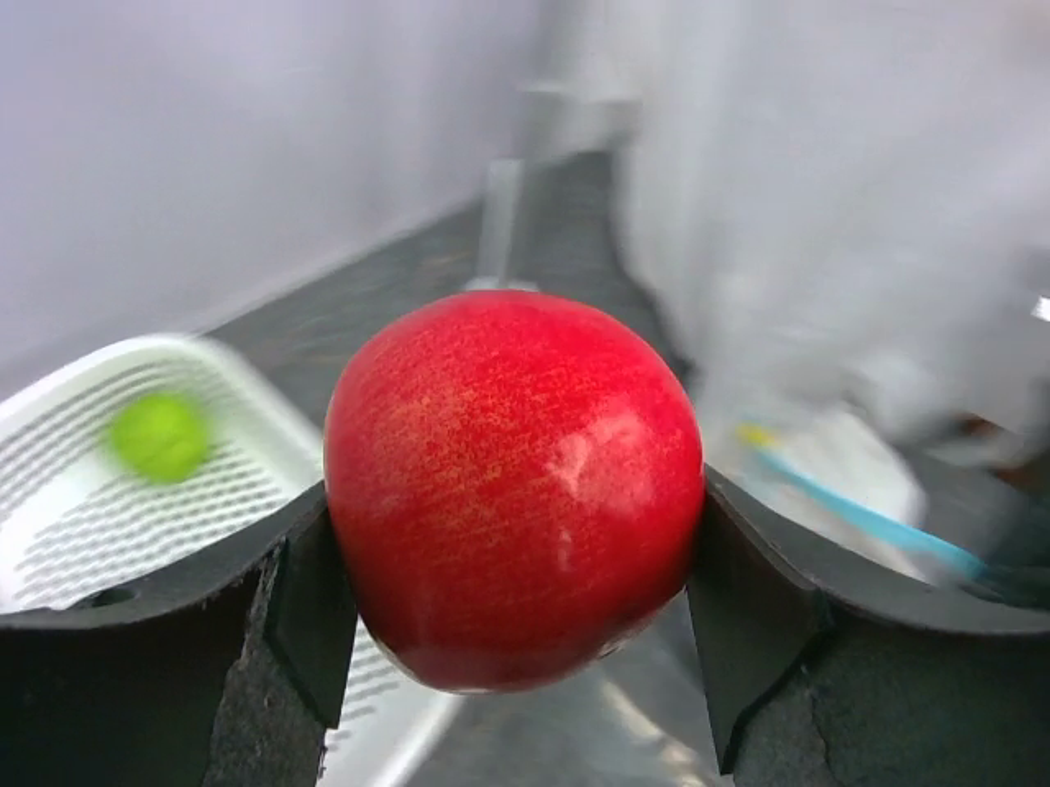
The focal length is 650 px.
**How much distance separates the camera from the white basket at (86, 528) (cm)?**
47.5 centimetres

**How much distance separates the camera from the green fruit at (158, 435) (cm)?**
45.3 centimetres

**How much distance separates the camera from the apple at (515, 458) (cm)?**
9.6 centimetres

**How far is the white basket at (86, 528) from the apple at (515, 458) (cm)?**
51.1 centimetres

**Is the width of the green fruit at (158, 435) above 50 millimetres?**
yes

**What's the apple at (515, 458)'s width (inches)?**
2.6 inches

